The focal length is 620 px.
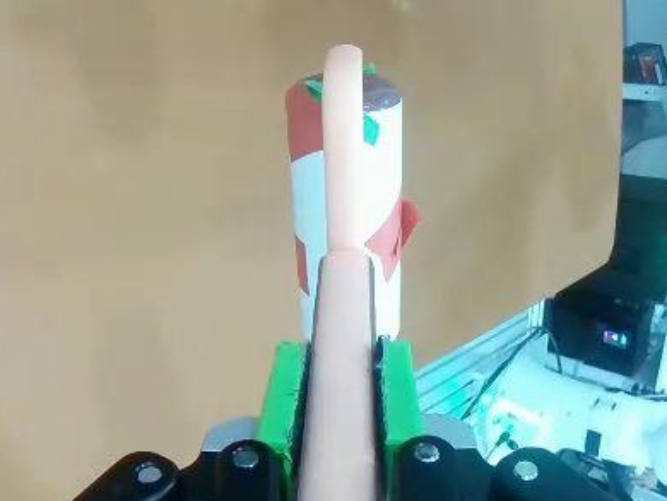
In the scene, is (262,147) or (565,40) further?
(565,40)

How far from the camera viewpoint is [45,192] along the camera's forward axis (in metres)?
0.347

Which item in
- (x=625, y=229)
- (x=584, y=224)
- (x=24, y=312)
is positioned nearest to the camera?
(x=24, y=312)

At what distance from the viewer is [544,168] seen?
79.0 centimetres

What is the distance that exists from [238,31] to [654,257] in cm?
177.6

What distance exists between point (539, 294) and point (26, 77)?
0.720 m

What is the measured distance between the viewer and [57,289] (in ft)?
1.191

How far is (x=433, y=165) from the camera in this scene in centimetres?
61.0

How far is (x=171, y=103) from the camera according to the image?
15.72 inches

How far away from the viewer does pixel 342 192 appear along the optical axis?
0.183 metres

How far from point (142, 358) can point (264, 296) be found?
112mm

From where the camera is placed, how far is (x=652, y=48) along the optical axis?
2.081 metres

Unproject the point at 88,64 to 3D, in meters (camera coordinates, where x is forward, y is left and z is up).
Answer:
(0.351, 0.152, 0.114)

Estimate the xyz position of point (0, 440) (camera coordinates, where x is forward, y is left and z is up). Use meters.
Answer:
(0.346, 0.212, -0.124)

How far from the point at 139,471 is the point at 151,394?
1.116 ft

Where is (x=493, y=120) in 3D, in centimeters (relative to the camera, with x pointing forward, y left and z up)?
(67.8, -18.2, 14.6)

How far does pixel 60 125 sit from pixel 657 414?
0.915 m

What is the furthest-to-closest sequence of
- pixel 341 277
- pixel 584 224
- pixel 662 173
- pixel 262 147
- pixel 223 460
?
pixel 662 173
pixel 584 224
pixel 262 147
pixel 341 277
pixel 223 460

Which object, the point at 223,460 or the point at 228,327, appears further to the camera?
the point at 228,327

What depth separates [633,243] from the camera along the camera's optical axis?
6.135 feet

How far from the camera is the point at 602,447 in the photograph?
0.877m

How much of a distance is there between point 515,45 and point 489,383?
53.8 centimetres

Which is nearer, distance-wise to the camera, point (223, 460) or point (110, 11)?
point (223, 460)
